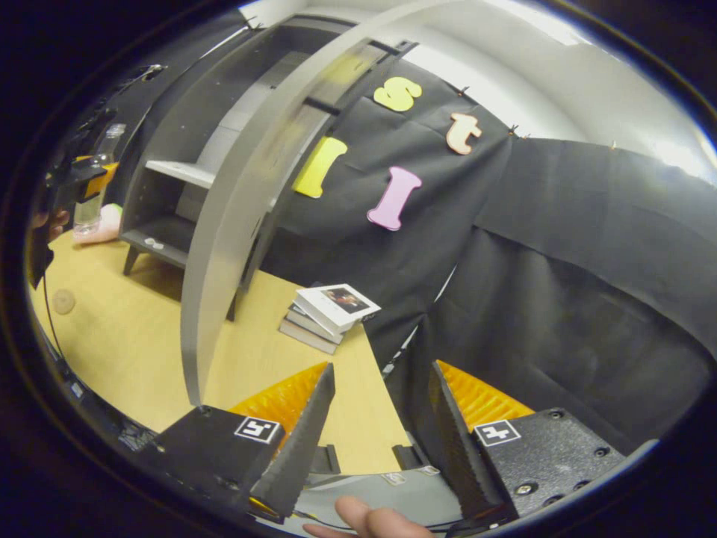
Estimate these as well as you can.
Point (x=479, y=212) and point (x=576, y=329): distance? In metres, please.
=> 0.824 m
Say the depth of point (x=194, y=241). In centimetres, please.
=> 10.2 cm
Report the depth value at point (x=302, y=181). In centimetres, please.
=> 86.6 cm
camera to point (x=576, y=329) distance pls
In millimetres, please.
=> 547 mm
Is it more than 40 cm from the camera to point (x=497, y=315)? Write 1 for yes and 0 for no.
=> 1
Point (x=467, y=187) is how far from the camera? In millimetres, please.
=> 1074 mm
